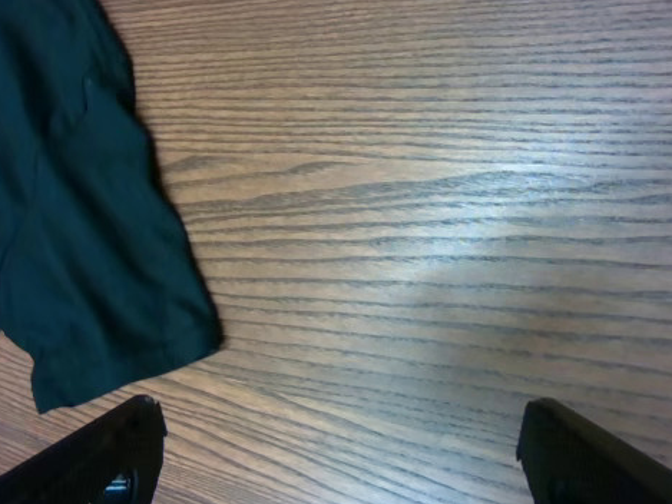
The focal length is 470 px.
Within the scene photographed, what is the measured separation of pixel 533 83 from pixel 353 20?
8.9 centimetres

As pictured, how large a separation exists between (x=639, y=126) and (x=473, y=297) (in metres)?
0.093

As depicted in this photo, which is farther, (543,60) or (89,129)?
(89,129)

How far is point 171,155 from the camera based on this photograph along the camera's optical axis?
26.3cm

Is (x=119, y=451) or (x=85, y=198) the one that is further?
(x=85, y=198)

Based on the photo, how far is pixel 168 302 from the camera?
262mm

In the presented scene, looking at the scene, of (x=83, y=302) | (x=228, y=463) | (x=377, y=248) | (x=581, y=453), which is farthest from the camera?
(x=83, y=302)

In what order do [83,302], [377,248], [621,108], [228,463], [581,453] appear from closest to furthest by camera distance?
[581,453], [621,108], [377,248], [228,463], [83,302]

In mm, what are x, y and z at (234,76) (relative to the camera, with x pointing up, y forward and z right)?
(93, 246, -54)

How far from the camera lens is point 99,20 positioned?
27.5cm

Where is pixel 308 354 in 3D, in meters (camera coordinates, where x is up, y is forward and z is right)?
(-0.051, 0.234, -0.014)

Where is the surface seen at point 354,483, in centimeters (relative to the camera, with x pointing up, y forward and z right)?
(-11.3, 22.6, 0.9)

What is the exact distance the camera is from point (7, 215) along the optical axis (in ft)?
1.021

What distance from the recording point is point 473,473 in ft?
0.670

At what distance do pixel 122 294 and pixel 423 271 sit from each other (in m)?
0.175

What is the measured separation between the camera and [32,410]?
1.027 ft

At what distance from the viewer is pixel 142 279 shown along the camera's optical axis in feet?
0.877

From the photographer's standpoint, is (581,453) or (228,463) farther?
(228,463)

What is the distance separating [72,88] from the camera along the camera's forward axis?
285 millimetres

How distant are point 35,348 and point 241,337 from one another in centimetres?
16.2

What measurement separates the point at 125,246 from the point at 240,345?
92 millimetres

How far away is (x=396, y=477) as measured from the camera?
218 mm

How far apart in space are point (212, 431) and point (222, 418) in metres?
0.011
